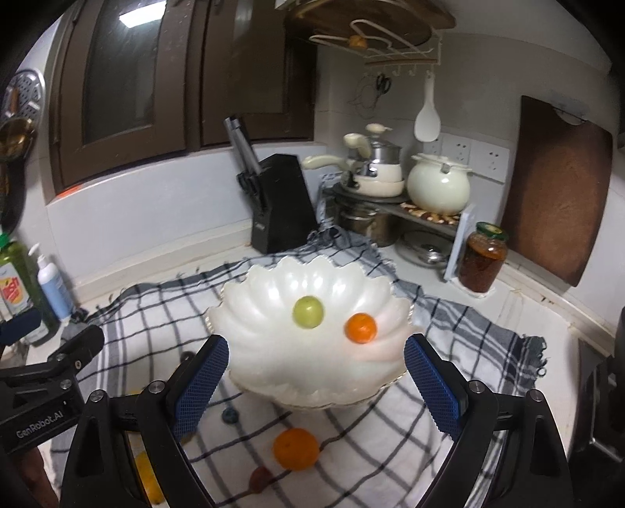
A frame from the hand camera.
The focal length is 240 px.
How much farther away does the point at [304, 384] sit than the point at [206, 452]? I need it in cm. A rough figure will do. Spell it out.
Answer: nine centimetres
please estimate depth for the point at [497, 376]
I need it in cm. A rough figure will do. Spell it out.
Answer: twenty-seven centimetres
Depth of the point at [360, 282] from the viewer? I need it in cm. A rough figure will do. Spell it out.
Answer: forty-one centimetres
